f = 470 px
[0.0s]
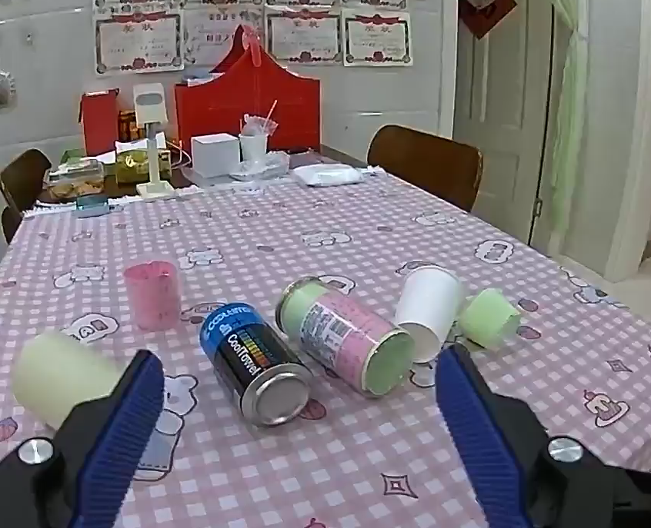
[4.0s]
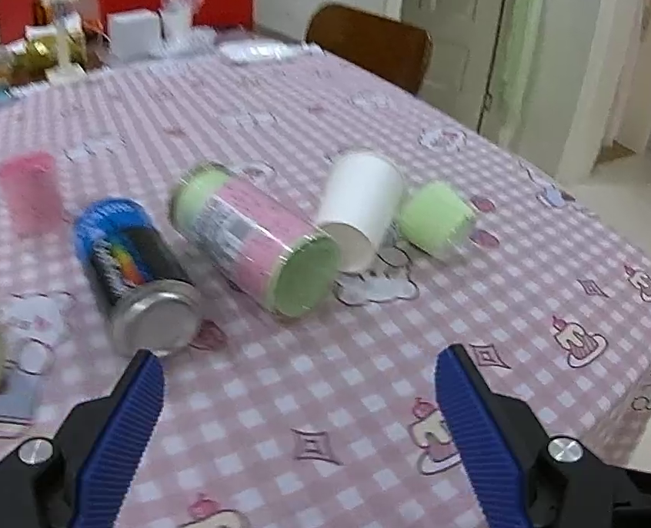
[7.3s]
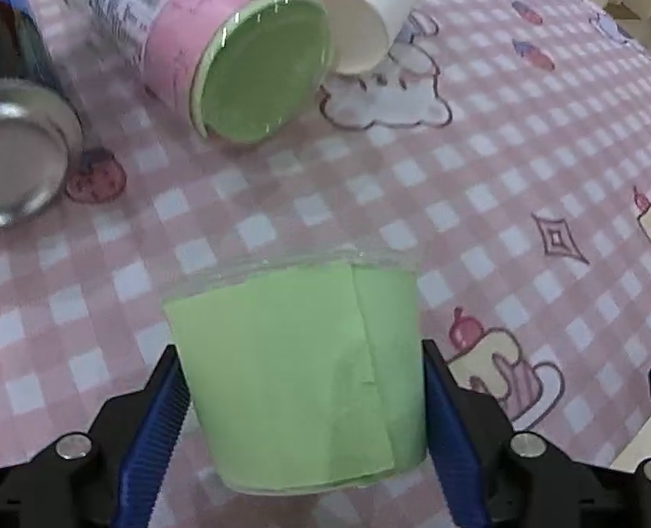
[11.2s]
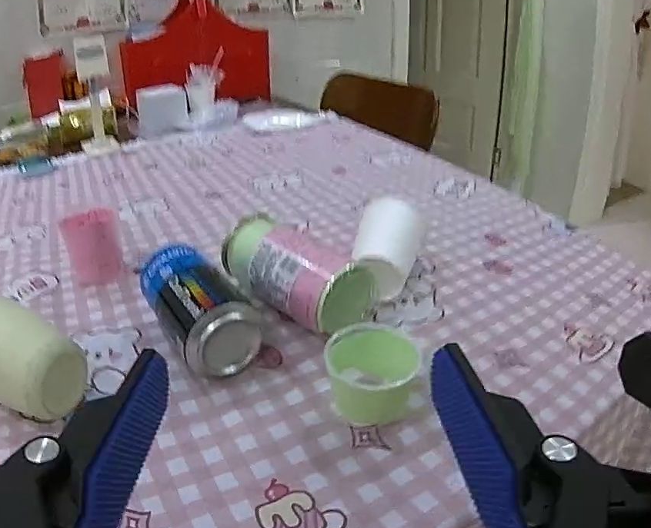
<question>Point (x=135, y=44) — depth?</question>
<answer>About 107.1 centimeters.</answer>
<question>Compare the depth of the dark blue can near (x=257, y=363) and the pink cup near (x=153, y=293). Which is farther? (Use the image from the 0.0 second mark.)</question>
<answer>The pink cup.</answer>
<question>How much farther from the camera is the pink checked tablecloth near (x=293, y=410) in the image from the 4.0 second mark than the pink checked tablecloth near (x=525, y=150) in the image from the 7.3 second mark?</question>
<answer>5.6 centimeters.</answer>
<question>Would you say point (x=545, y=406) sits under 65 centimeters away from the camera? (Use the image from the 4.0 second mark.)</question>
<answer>Yes.</answer>
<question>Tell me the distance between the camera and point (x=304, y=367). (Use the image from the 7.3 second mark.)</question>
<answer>About 8.5 centimeters.</answer>
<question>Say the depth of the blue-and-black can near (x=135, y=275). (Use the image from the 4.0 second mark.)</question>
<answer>About 26.1 centimeters.</answer>
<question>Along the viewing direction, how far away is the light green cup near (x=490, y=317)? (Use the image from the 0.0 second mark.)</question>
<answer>About 46.4 centimeters.</answer>
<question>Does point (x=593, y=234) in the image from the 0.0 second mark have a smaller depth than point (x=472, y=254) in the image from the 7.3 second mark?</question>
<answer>No.</answer>
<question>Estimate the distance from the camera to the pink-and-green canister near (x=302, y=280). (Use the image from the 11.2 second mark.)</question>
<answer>About 36.7 centimeters.</answer>
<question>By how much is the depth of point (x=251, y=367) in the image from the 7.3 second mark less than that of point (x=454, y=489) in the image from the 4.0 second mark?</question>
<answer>15.4 centimeters.</answer>
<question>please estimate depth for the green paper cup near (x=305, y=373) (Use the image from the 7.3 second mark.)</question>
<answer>About 8.5 centimeters.</answer>
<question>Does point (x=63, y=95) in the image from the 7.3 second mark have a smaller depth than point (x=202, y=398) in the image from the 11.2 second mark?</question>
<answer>Yes.</answer>
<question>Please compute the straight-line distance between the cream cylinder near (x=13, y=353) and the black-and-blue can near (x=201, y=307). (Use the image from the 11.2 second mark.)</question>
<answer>About 13.6 centimeters.</answer>
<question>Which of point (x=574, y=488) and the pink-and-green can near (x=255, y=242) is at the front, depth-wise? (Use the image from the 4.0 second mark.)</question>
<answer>Point (x=574, y=488).</answer>
